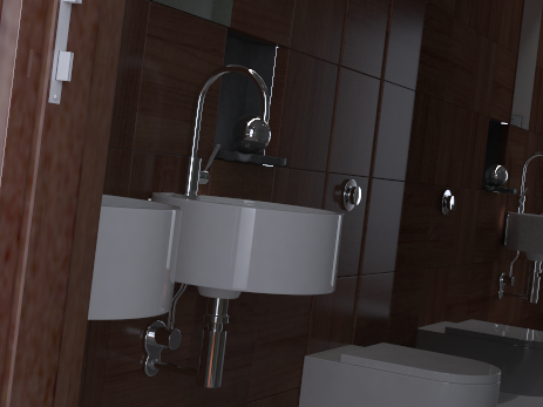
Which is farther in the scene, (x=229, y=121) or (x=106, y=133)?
(x=229, y=121)

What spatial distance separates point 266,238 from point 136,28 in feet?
1.72

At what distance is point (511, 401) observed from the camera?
3.40 metres

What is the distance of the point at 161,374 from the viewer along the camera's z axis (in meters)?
2.44

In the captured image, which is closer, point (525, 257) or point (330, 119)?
point (330, 119)

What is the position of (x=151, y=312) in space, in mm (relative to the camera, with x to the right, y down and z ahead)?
(-182, 168, 1637)

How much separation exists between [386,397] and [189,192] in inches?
38.5

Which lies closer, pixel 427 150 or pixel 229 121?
pixel 229 121

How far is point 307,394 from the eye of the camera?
306 centimetres

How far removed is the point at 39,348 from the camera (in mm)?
988

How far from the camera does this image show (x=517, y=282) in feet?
11.2

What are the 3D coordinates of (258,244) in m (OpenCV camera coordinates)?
(-0.02, 0.08, 2.07)

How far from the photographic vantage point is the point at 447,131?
3.53 meters

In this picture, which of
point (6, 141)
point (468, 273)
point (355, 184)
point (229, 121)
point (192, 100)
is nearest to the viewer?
point (6, 141)

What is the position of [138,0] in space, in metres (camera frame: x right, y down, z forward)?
(-0.27, -0.42, 2.19)

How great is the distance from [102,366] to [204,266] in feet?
1.13

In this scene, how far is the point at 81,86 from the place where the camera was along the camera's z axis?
0.99 metres

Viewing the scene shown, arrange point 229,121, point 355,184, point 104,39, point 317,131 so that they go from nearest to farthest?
point 104,39
point 229,121
point 317,131
point 355,184

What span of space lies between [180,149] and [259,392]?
81cm

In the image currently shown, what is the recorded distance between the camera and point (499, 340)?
3.43 m

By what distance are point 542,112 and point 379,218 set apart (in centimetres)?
65

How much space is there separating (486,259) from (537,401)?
0.49 meters

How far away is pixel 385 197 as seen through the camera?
3.45 meters
